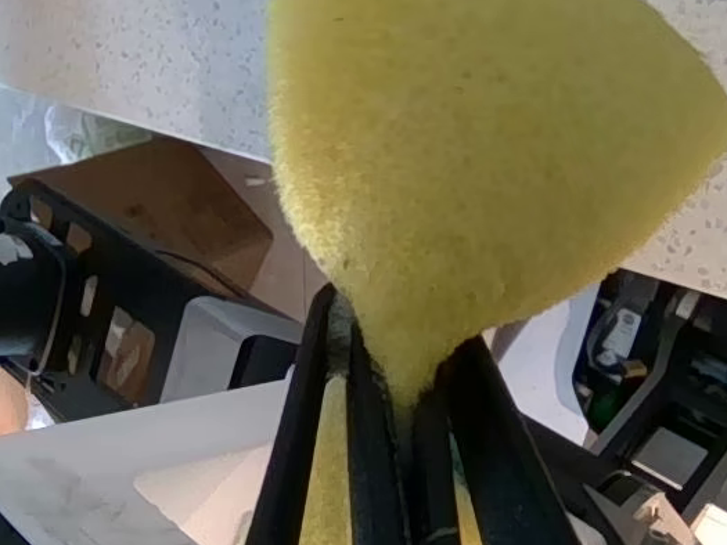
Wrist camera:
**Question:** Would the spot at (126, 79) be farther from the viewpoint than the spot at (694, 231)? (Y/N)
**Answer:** Y

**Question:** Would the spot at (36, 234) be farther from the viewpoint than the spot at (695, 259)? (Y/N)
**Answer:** Y

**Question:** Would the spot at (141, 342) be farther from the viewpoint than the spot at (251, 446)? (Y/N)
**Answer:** Y

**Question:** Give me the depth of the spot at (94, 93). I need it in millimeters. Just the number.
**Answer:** 533

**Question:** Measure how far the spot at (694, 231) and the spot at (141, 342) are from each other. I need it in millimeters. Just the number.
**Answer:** 378

